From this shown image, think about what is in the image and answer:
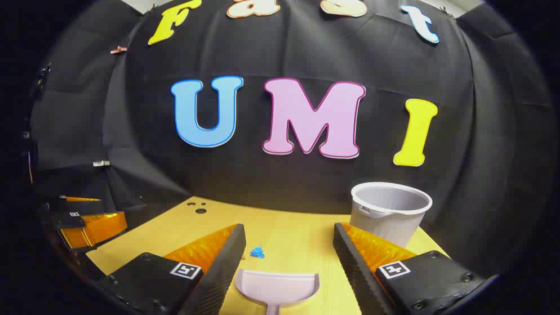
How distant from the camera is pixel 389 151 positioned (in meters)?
0.643

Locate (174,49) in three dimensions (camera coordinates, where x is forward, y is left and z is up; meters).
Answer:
(0.567, 0.485, 0.531)

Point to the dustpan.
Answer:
[277,285]

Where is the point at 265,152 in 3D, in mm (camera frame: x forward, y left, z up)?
(701, 58, 19)

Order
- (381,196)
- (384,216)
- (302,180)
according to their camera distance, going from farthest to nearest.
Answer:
(302,180) → (381,196) → (384,216)

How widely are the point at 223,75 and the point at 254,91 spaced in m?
0.151

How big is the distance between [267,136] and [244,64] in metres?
0.338

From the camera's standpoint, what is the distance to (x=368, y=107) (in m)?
0.610

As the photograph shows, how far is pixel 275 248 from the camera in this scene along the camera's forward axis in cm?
52.1

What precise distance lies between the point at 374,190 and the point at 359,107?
350 millimetres

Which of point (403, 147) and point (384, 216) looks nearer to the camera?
point (384, 216)

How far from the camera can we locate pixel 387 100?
59.0cm

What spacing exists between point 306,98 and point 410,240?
753 millimetres

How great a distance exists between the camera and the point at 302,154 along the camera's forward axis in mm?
686

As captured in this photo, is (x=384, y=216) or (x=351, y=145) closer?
(x=384, y=216)

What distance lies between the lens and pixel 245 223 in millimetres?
669

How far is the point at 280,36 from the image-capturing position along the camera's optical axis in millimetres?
561

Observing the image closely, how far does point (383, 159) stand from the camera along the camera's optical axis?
654mm
